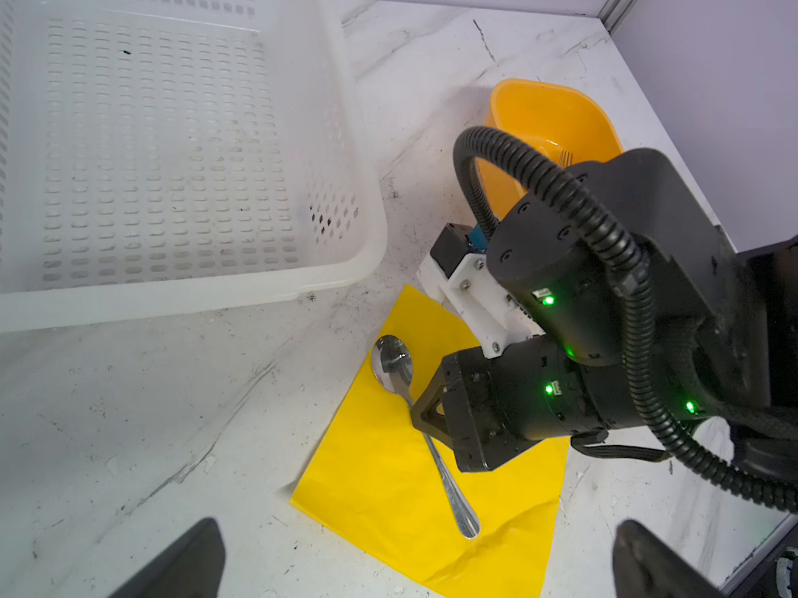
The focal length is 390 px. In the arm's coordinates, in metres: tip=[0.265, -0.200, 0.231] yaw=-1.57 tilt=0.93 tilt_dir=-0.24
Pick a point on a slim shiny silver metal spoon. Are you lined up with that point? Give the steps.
Slim shiny silver metal spoon: at (393, 364)
Going straight down, the gripper lands at: (327, 526)
Gap right in the picture ≈ 0.040 m
Gap up in the picture ≈ 0.111 m
Picture right, in the arm's axes = (cos(yaw), sin(yaw)) = (cos(-1.57), sin(-1.57)) = (0.001, -1.000)
Picture up, in the arm's axes = (-sin(yaw), cos(yaw)) = (1.000, 0.001)
Move = gap right × picture right + gap up × picture up = 0.040 × (0.001, -1.000) + 0.111 × (1.000, 0.001) = (0.111, -0.040) m
New position = tip + move = (0.265, -0.200) + (0.111, -0.040) = (0.376, -0.240) m
Distance to move = √(0.111² + (-0.040)²) = 0.118 m
Lined up (within 0.02 m)? 0.118 ≥ 0.02, so no
